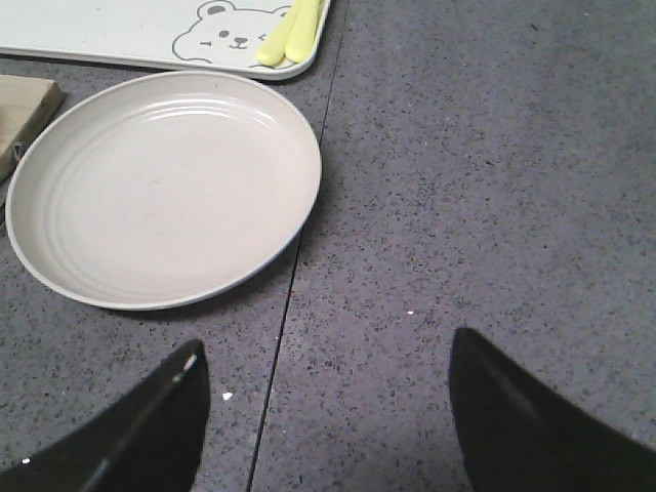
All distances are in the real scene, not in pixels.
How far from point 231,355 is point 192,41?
296 mm

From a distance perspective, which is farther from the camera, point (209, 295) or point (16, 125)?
point (16, 125)

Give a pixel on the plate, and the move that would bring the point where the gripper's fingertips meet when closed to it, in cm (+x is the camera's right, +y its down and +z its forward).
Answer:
[165, 187], offset (-11.4, -6.5, 23.6)

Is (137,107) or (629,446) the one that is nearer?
(629,446)

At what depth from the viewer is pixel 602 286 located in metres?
0.301

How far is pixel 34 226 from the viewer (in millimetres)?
319

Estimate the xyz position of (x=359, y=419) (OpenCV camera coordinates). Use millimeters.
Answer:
(18, 95, 260)

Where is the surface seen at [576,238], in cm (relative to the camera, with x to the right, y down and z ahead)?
(15.9, 0.3, 32.1)

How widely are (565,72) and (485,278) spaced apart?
0.218 m

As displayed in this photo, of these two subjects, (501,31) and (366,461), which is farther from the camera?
(501,31)

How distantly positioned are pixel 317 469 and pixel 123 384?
4.47 inches

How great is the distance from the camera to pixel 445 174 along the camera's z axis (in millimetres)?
355

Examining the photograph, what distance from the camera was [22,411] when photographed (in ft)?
0.877

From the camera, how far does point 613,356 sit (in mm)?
277

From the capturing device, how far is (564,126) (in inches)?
14.96

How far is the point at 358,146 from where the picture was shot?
373mm

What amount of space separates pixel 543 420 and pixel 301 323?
8.71 inches

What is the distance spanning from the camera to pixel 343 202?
34.3 cm
